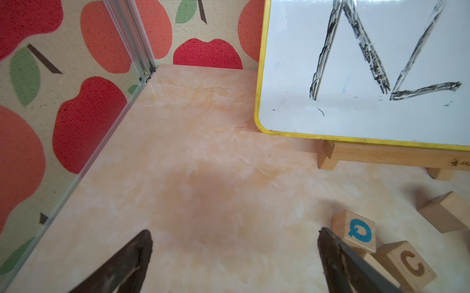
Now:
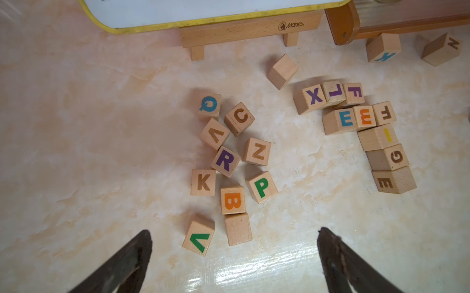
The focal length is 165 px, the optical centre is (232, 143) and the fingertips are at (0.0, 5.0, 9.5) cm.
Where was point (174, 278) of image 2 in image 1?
out of view
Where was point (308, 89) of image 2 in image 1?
out of view
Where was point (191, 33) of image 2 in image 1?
[346, 149]
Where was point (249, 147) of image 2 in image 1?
out of view
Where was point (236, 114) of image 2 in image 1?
[403, 258]
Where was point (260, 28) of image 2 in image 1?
[426, 159]
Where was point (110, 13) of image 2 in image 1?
[274, 119]
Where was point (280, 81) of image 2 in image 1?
[451, 224]
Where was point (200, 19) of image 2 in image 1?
[352, 137]
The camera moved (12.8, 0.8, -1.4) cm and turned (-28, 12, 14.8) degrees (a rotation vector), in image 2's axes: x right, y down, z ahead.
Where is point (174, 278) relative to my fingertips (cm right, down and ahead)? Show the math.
Match in image 1: out of view, so can't triangulate
Depth by eye ≈ 20.9 cm
Right of the camera ≈ -7.3 cm
Down from the camera ≈ 16.1 cm
From the fingertips = (right, down, depth) - fingertips = (-7.3, 16.1, 20.9) - (0.0, 5.0, 9.5) = (-7.3, 11.1, 11.4) cm
Is that point where the fingertips would close? no
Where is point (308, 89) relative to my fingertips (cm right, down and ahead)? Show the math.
Match in image 1: out of view, so can't triangulate
Depth by eye ≈ 23.5 cm
Right of the camera ≈ 10.9 cm
Down from the camera ≈ -7.2 cm
From the fingertips = (right, down, depth) - fingertips = (10.9, -7.2, 23.5) - (0.0, 5.0, 9.5) = (10.9, -12.2, 14.0) cm
Is that point where the fingertips would close? no
